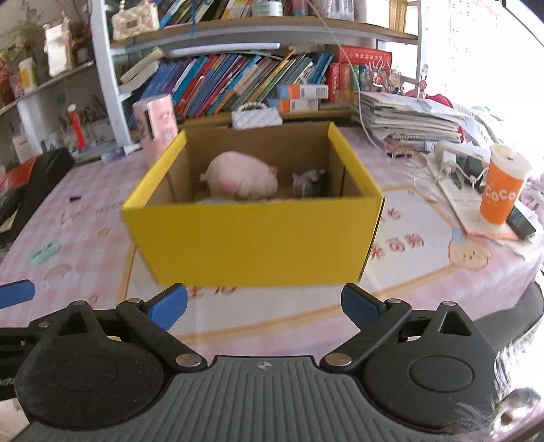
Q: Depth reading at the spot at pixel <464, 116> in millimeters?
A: Around 463 mm.
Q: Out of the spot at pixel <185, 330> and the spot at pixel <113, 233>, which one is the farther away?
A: The spot at pixel <113, 233>.
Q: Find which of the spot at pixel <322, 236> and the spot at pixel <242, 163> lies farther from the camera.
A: The spot at pixel <242, 163>.
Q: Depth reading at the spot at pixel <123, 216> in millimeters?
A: Around 215 mm.
